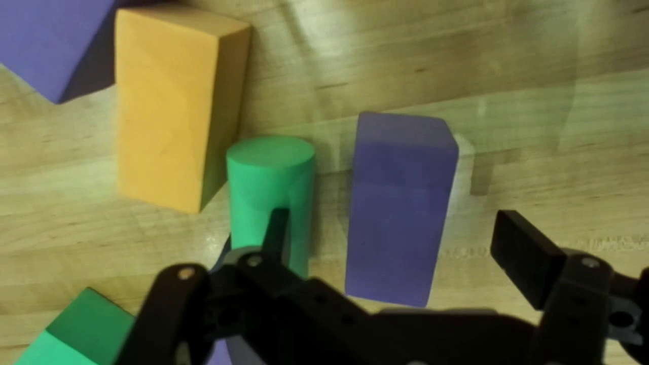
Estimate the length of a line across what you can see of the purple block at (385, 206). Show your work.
Actual span ≈ 3.5 cm
Opposite edges: (350, 202), (446, 215)
Span in pixels = sqrt((446 - 350)^2 + (215 - 202)^2) = 97 px
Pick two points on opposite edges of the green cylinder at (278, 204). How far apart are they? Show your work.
Actual span ≈ 3.5 cm
Opposite edges: (229, 201), (311, 207)
Span in pixels = sqrt((311 - 229)^2 + (207 - 201)^2) = 82 px
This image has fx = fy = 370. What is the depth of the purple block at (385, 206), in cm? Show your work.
Depth = focal length * actual span / span in pixels = 370 * 3.5 / 97 = 13.4 cm
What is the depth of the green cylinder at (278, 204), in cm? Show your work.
Depth = focal length * actual span / span in pixels = 370 * 3.5 / 82 = 15.8 cm
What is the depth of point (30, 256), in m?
0.235
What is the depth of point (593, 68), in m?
0.149
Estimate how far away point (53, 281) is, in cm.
24.1
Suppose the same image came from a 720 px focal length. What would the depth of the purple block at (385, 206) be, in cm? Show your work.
Depth = focal length * actual span / span in pixels = 720 * 3.5 / 97 = 26.0 cm
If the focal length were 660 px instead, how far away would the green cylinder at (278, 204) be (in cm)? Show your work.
Depth = focal length * actual span / span in pixels = 660 * 3.5 / 82 = 28.2 cm
